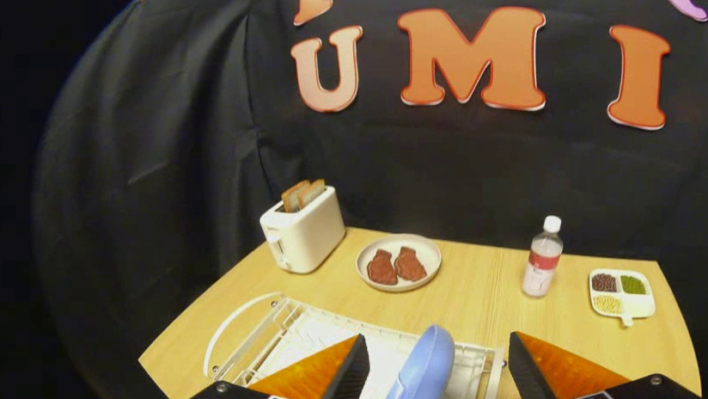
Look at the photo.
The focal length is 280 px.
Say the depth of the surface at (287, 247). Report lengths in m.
0.631 metres
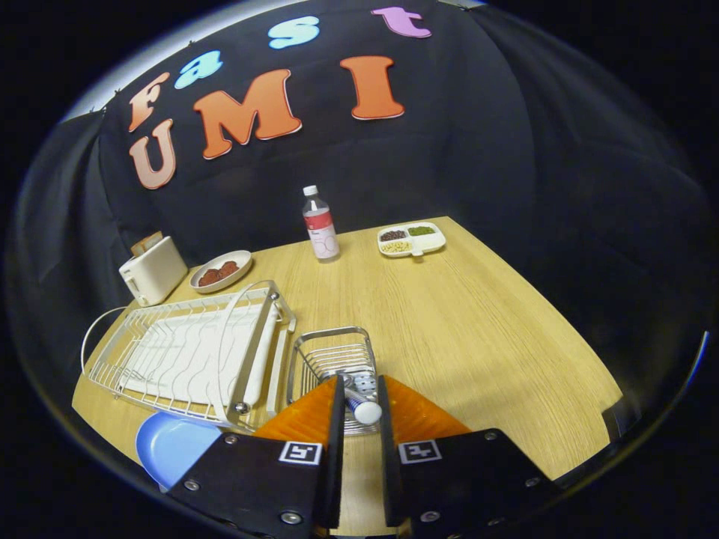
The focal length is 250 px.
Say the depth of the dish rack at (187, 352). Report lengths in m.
0.331 metres
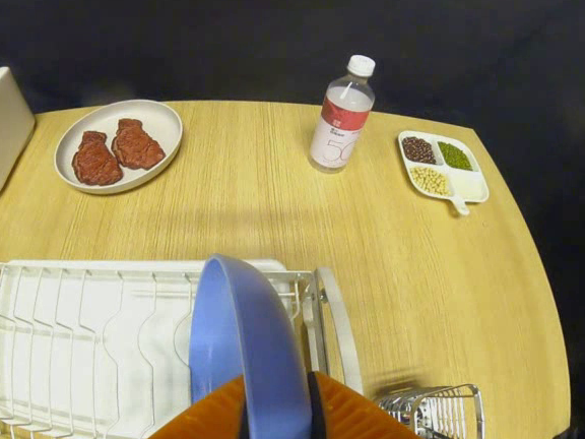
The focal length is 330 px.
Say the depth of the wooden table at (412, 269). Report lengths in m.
0.396 metres
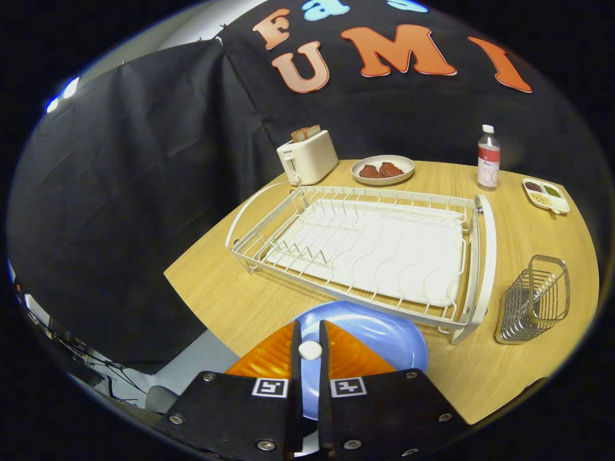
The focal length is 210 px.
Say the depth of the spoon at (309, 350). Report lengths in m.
0.099 metres
